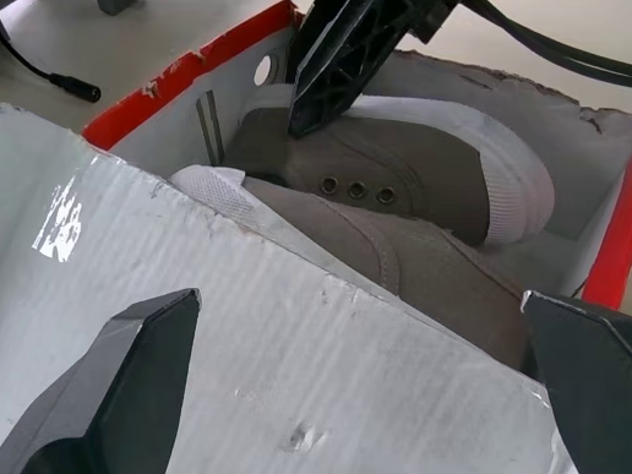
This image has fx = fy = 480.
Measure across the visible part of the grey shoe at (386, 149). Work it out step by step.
Actual span ≈ 14.7 cm
Edge pixels: (247, 106), (553, 201)
Apparent span = √((553 − 247)² + (201 − 106)²) = 320 px
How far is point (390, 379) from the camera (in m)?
0.134
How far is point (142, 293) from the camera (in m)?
0.154
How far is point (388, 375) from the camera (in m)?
0.135
